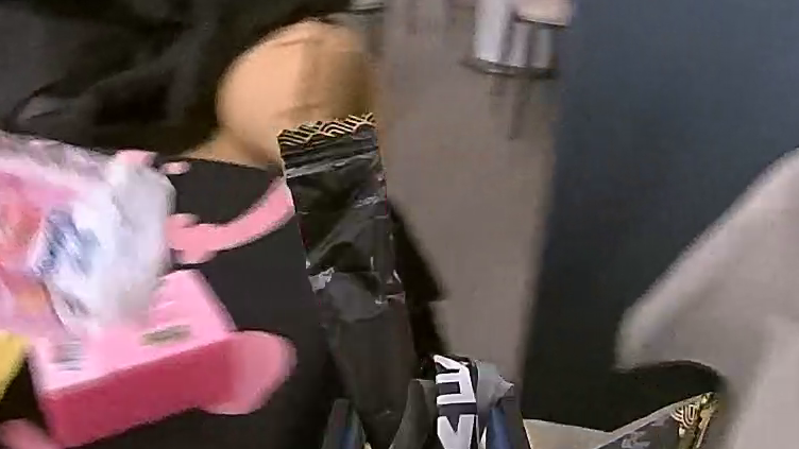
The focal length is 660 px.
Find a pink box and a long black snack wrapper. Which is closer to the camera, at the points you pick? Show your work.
Pink box: at (116, 379), depth ≈ 30.7 cm
Long black snack wrapper: at (335, 173), depth ≈ 11.1 cm
Depths: 11.1 < 30.7
Closer to the camera: long black snack wrapper
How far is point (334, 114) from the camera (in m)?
0.62
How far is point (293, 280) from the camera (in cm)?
46.4
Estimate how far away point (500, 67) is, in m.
2.65
